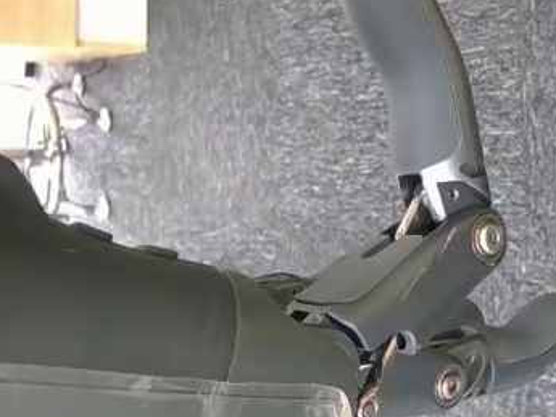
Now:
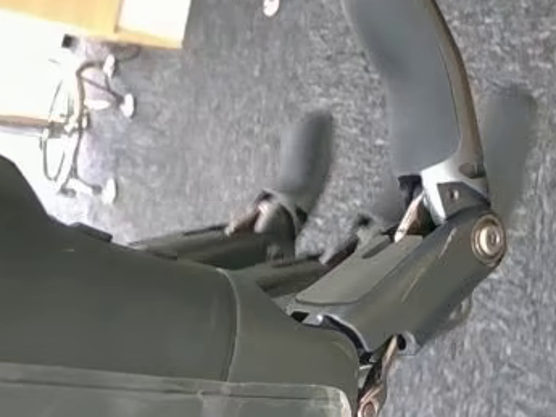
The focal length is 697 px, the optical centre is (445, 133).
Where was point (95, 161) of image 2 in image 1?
[83, 182]
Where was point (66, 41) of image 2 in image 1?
[29, 69]
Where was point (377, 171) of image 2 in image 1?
[365, 126]
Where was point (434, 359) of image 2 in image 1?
hidden
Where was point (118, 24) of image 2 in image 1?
[79, 38]
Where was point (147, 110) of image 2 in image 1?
[124, 120]
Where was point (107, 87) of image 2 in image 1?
[79, 104]
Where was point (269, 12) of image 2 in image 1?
out of view
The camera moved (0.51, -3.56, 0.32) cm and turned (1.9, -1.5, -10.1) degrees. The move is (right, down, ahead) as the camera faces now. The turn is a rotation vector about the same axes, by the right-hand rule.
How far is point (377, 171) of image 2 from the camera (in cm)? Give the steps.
In image 1: (365, 126)
Lens distortion: small
Without the rotation = (365, 126) rotated by (-1.9, 1.5, 10.1) degrees = (384, 137)
Parallax in y = 137 - 171 = -34 px
Pixels from centre = 137 - 133 = 4 px
Depth = (focal length * move down - pixels from centre * move ahead) / parallax = (697 * (-3.56) - 4 * 0.32) / (-34) = (-2481.32 - 1.28) / (-34) = -2482.6 / (-34) = 73.0 cm
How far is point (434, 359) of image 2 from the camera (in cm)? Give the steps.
In image 1: hidden, so can't triangulate
Depth ≈ 61.9 cm
